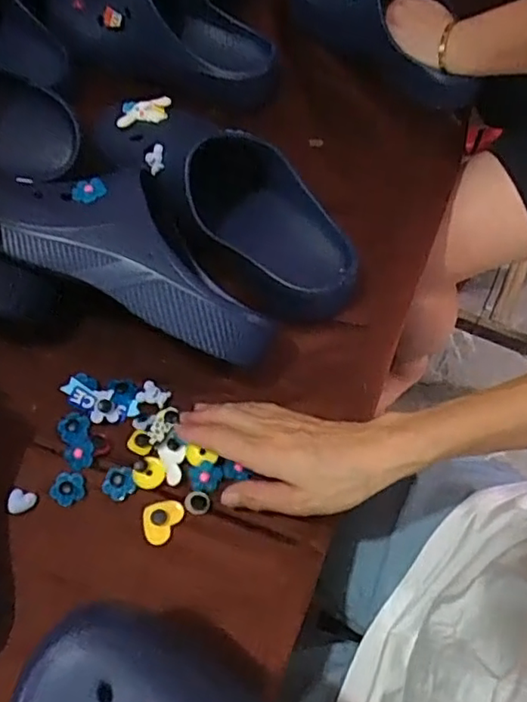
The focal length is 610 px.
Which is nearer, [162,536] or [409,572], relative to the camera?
[162,536]

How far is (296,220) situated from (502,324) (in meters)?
0.69

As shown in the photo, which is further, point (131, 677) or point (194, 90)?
point (194, 90)

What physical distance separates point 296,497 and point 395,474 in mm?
68

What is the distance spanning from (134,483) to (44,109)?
360 mm

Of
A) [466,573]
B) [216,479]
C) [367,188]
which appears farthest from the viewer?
[367,188]

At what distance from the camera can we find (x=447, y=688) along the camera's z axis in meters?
0.40

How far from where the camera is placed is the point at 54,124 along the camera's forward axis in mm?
581

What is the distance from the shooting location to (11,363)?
0.54 metres

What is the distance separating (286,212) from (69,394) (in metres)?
0.24

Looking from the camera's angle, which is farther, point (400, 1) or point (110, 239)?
point (400, 1)

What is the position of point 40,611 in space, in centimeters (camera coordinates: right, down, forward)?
(-15.6, 18.3, 42.7)

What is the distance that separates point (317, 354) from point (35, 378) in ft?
0.80

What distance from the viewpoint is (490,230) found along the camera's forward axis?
692 mm

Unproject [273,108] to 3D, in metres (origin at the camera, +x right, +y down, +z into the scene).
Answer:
(0.011, -0.263, 0.661)

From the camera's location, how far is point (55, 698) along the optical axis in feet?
0.97

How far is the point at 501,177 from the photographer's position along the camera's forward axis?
657 millimetres

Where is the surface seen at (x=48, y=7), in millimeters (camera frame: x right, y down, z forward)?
(-242, -387, 696)

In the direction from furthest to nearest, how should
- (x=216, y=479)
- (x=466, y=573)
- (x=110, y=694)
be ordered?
(x=466, y=573) → (x=216, y=479) → (x=110, y=694)

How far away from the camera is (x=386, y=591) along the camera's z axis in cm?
52.6

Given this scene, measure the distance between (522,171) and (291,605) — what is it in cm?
56.3

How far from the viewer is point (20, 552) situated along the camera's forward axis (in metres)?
0.45

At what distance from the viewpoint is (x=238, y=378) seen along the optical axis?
0.51m
